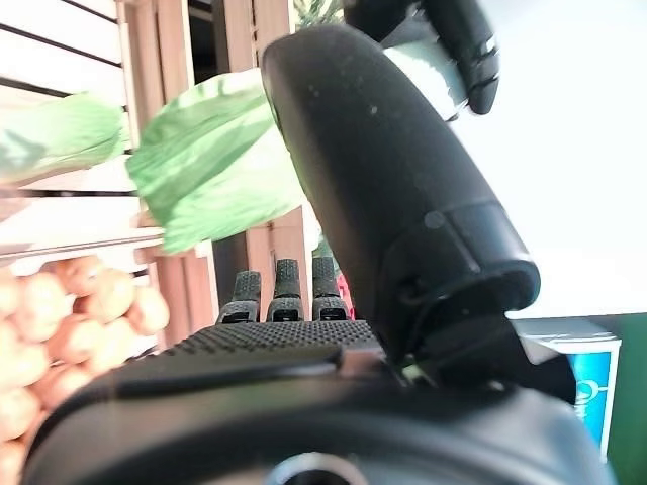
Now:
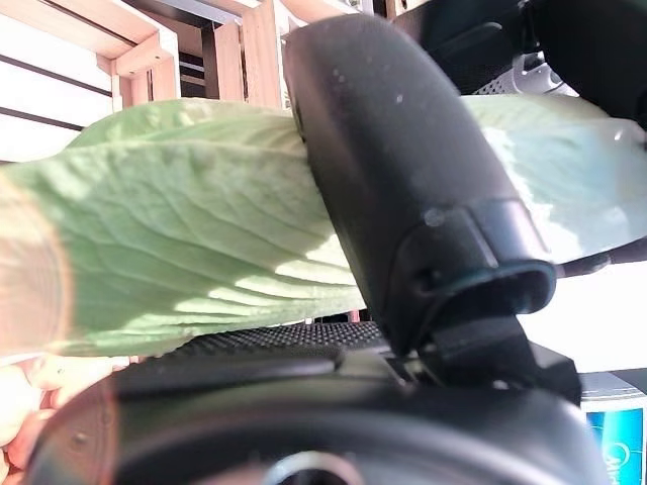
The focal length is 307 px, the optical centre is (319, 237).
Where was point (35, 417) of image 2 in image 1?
[70, 320]
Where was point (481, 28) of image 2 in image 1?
out of view
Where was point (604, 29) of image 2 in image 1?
out of view
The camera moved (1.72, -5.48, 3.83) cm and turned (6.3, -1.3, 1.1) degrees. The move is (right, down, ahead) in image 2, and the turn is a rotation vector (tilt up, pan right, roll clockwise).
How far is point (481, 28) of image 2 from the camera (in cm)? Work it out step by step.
Match in image 1: out of view, so can't triangulate
Depth by eye ≈ 13.8 cm
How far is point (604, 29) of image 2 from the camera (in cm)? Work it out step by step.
Match in image 1: out of view, so can't triangulate
Depth by eye ≈ 11.4 cm
